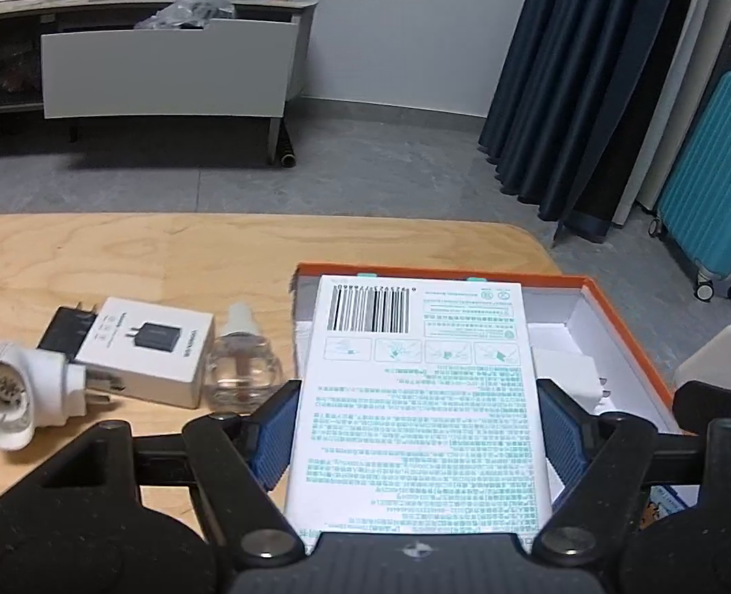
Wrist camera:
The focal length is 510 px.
Query: In this picture, how far from the camera is the white-and-teal printed carton near <419, 394>?
Result: 14 cm
Query: Report the depth value at the pale plywood table near <80, 258>.
Result: 36 cm
Query: What is the depth value of pixel <715, 177>?
Result: 113 cm
Query: How far is pixel <715, 177> located from the white-and-teal printed carton near <419, 394>?
Result: 141 cm
Query: What depth would a depth sensor at the camera report for pixel <341, 466>?
Result: 12 cm
Query: Camera distance of pixel <513, 338>?
Result: 15 cm
Query: In the actual world, pixel <46, 270> is how far from pixel <560, 119>?
Result: 126 cm
